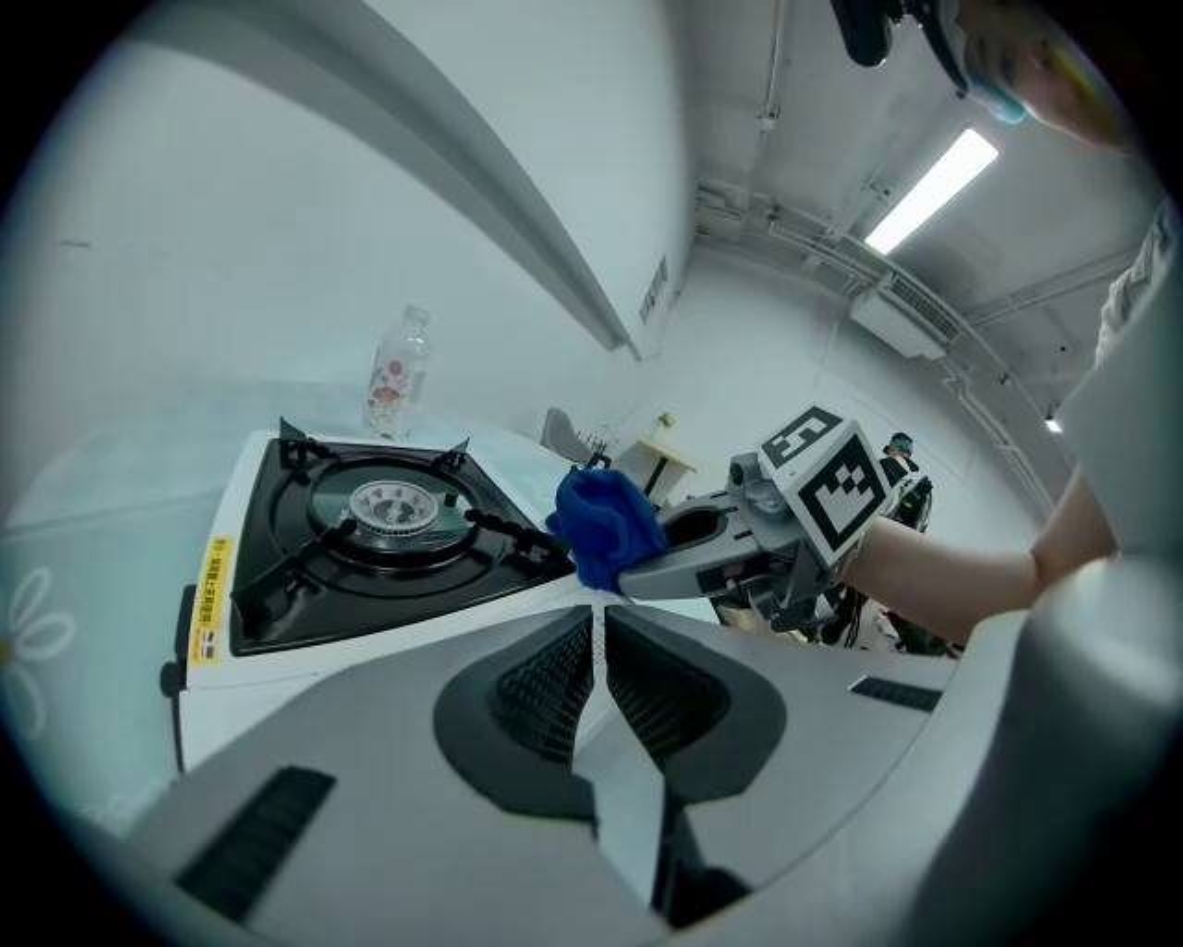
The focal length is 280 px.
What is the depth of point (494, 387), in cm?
118.1
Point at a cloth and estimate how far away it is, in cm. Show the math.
Location: (607, 524)
Edge pixels: (565, 475), (633, 565)
Size in the image = √((633 − 565)² + (565 − 475)²) = 113 px
Real size ≈ 7.9 cm
Distance = focal length × real size ÷ size in the image = 280 × 7.9 ÷ 113 = 19.6 cm
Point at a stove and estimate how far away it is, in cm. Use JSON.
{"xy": [370, 537], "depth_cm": 14.8}
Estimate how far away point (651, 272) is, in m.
1.802
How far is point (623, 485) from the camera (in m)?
0.192
